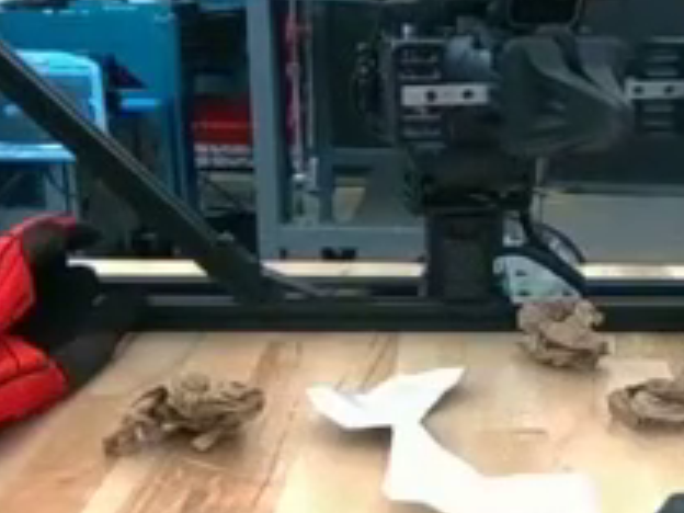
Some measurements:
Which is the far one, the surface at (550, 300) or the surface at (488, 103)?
The surface at (550, 300).
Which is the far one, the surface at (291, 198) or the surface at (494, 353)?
The surface at (291, 198).
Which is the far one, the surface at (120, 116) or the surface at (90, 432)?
The surface at (120, 116).
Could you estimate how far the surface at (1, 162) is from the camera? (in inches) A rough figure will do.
105 inches.
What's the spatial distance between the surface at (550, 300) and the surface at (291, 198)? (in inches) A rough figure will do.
95 inches.
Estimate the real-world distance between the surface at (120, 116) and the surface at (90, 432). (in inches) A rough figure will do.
81 inches.
